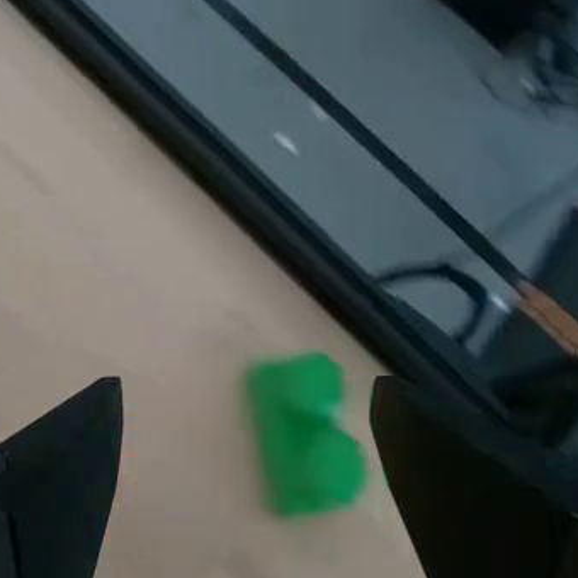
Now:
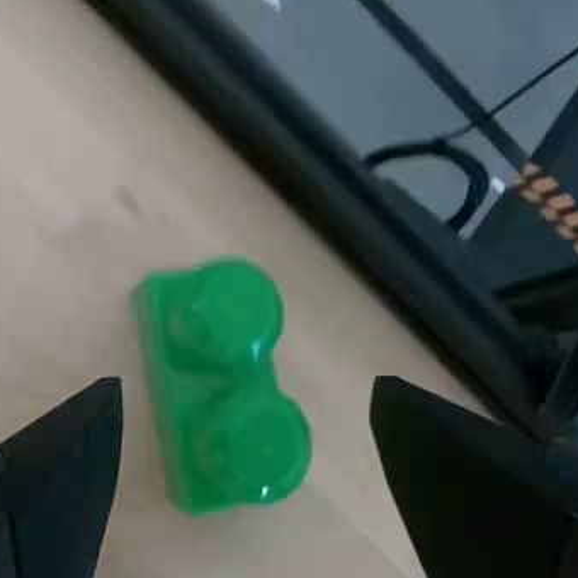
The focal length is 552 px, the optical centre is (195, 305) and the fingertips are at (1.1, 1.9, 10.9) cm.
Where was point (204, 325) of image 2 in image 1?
[296, 394]
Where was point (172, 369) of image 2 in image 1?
[278, 422]
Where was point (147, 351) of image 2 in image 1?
[259, 415]
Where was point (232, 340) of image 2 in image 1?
[316, 401]
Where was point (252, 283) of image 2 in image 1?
[327, 366]
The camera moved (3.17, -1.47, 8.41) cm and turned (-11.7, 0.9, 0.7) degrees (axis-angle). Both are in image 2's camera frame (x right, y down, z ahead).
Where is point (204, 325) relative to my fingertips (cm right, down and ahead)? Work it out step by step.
Same point in image 1: (296, 394)
Lens distortion: small
Without the rotation = (296, 394) rotated by (11.7, -0.9, -0.7) degrees = (286, 279)
Shift in x = 286 - 204 = 82 px
Pixels from centre = 286 - 195 = 91 px
Depth = (focal length · move right - pixels from centre · move ahead) / shift = (552 · 3.17 - 91 · 8.41) / 82 = (1749.84 - 765.31) / 82 = 984.53 / 82 = 12.0 cm
Right of the camera = (x - centre x) · depth / focal length = (204 - 195) · 12.0 / 552 = 0.2 cm
Down from the camera = (y - centre y) · depth / focal length = (325 - 305) · 12.0 / 552 = 0.4 cm
Offset = (right, down, depth) - fingertips = (0.2, 0.4, 12.0) - (1.1, 1.9, 10.9) = (-0.9, -1.5, 1.1) cm
Would the fingertips close on that exact spot? no
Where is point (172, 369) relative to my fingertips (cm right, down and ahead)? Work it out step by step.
Same point in image 1: (278, 422)
Lens distortion: small
Without the rotation = (278, 422) rotated by (11.7, -0.9, -0.7) degrees = (268, 307)
Shift in x = 268 - 172 = 96 px
Pixels from centre = 268 - 195 = 73 px
Depth = (focal length · move right - pixels from centre · move ahead) / shift = (552 · 3.17 - 73 · 8.41) / 96 = (1749.84 - 613.93) / 96 = 1135.91 / 96 = 11.8 cm
Right of the camera = (x - centre x) · depth / focal length = (172 - 195) · 11.8 / 552 = -0.5 cm
Down from the camera = (y - centre y) · depth / focal length = (369 - 305) · 11.8 / 552 = 1.4 cm
Offset = (right, down, depth) - fingertips = (-0.5, 1.4, 11.8) - (1.1, 1.9, 10.9) = (-1.6, -0.5, 0.9) cm
Would the fingertips close on that exact spot? maybe
